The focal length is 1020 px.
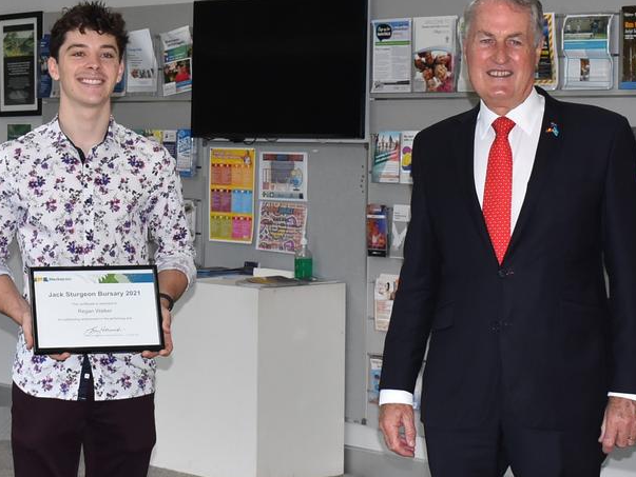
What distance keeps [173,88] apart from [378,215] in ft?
4.08

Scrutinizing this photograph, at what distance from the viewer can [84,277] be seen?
85.8 inches

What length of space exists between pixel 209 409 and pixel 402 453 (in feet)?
7.40

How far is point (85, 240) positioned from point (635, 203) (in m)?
1.16

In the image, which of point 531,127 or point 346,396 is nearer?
point 531,127

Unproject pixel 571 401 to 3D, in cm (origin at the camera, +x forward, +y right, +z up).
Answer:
(197, 49, -31)

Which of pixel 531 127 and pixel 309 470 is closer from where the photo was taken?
pixel 531 127

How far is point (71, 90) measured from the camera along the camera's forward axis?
2.23 meters

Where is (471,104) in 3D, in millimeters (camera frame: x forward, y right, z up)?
(4074, 615, 535)

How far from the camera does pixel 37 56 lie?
17.5 feet

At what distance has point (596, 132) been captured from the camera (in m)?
1.99

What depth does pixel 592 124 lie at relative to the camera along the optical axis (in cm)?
200

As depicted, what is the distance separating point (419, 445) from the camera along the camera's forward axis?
4.27m

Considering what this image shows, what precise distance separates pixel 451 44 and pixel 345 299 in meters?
1.16

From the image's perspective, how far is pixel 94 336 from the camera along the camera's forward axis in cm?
220

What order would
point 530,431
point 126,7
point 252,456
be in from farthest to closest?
point 126,7 → point 252,456 → point 530,431

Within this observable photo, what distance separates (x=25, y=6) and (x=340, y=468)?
2.94 meters

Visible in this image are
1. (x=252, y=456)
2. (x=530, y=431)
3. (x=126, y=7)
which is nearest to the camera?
(x=530, y=431)

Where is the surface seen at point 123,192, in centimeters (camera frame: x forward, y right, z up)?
(230, -44, 10)

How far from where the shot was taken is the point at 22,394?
2226 millimetres

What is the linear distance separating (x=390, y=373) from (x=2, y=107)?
3.94 metres

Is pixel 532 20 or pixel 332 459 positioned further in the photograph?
pixel 332 459

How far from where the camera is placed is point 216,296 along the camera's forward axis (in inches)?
167
